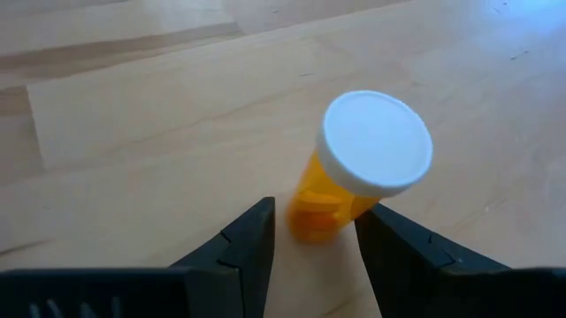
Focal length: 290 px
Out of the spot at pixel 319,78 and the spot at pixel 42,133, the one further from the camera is the spot at pixel 319,78.
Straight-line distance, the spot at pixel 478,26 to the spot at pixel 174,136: 19.0 centimeters.
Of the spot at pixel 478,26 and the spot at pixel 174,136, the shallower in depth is the spot at pixel 174,136.
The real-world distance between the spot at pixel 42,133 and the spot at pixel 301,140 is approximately 9.0 centimeters.
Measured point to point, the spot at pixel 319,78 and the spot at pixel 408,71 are 4.9 centimeters apart.
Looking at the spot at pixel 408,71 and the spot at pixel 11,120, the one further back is the spot at pixel 408,71.
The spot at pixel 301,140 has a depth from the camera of 11.4 centimeters.
